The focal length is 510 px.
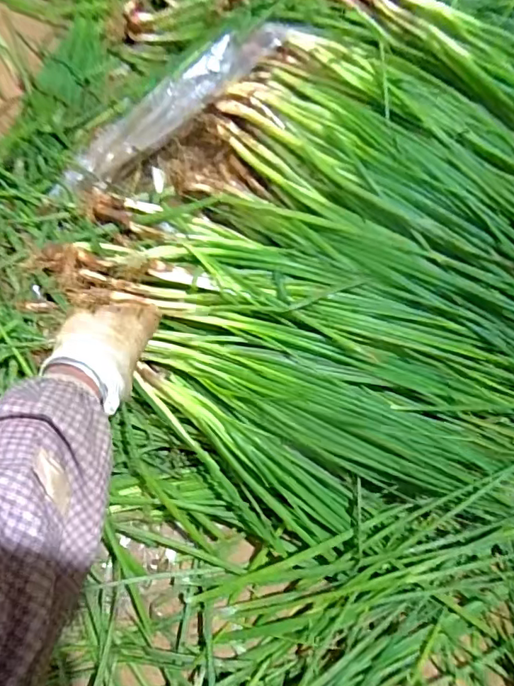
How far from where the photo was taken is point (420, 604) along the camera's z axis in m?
0.511

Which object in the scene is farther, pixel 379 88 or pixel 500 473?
pixel 379 88

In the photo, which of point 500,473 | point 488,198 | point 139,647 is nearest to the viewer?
point 139,647

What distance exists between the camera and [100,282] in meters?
0.524

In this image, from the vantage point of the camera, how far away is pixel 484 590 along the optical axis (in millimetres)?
541

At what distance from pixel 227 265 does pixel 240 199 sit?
103 mm

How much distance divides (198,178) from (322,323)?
22.5cm

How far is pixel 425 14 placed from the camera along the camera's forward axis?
618 millimetres

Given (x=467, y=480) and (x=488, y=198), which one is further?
(x=488, y=198)

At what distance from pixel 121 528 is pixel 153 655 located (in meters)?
0.126

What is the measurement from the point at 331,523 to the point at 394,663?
0.513 ft

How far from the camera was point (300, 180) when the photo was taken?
602 mm

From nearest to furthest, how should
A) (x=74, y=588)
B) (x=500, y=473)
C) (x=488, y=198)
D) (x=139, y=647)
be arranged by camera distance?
(x=74, y=588) → (x=139, y=647) → (x=500, y=473) → (x=488, y=198)

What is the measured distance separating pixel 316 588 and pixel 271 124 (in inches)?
19.93

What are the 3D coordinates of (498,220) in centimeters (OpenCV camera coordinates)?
(25.0, -12.5, 59.0)

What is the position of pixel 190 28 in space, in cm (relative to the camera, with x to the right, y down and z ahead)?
(-8.9, -38.2, 66.1)

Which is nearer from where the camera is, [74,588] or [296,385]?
[74,588]

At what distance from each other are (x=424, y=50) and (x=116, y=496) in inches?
23.39

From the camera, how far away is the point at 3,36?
68.1 cm

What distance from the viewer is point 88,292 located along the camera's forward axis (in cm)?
52.2

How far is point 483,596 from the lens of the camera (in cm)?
53.1

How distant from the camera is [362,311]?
1.792 feet

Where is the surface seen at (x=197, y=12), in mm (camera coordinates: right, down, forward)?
(-78, -396, 654)
